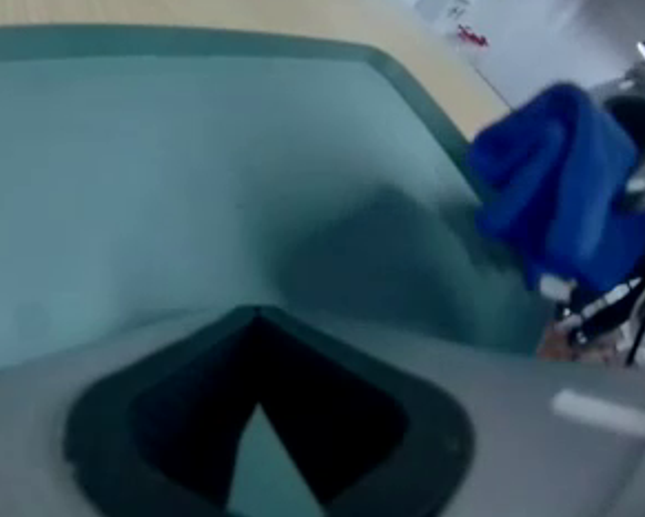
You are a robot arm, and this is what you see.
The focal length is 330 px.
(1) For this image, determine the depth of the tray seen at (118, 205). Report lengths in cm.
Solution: Around 10.2 cm.
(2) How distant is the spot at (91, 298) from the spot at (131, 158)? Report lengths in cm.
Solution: Roughly 5.6 cm.
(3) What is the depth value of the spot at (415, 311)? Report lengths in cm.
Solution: Estimated at 16.8 cm.
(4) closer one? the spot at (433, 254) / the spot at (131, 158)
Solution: The spot at (131, 158) is the nearer one.
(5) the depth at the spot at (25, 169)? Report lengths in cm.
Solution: Maybe 8.3 cm.
